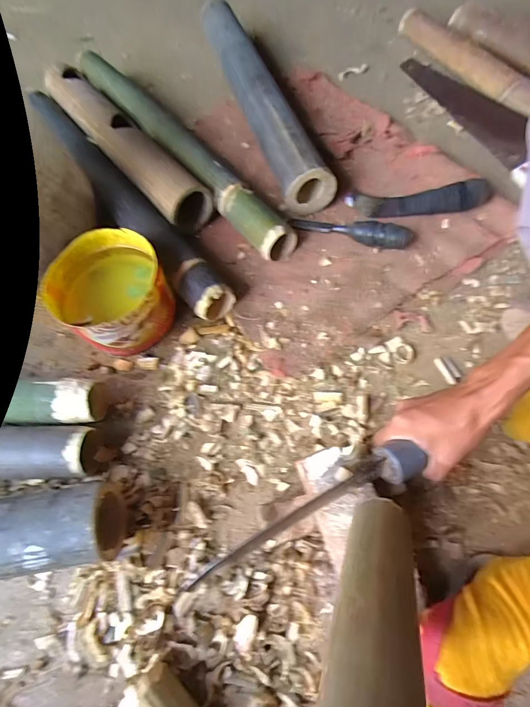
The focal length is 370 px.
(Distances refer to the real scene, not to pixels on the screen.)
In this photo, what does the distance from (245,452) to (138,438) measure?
0.143 metres

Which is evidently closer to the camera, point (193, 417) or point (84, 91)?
point (193, 417)

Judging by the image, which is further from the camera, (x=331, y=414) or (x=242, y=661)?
(x=331, y=414)

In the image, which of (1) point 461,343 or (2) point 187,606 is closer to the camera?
(2) point 187,606

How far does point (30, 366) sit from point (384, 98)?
2.655 feet

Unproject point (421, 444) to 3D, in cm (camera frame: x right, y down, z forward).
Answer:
(15.4, 9.0, 36.6)

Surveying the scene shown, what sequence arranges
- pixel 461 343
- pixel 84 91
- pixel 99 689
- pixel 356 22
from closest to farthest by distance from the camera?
1. pixel 99 689
2. pixel 461 343
3. pixel 84 91
4. pixel 356 22

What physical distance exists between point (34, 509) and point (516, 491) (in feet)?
1.731

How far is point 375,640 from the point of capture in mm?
205

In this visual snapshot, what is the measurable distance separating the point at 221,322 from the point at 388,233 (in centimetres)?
28.3

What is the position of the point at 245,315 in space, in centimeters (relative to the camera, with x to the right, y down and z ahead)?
(-2.9, -5.6, 55.0)

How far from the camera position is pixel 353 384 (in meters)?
0.502

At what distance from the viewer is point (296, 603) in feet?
1.315

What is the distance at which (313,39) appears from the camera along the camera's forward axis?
85.4 centimetres

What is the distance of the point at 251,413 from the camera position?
49.5cm

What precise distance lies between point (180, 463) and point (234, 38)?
813 mm

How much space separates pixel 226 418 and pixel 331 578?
221 mm

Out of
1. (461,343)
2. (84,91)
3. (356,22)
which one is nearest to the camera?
(461,343)

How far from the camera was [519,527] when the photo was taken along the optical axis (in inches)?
16.60

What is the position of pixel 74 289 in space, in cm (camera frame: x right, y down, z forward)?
(-27.1, -9.1, 52.9)

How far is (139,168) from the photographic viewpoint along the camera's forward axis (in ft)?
1.952

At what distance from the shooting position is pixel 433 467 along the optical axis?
14.44 inches

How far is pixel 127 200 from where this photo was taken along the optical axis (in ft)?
1.901
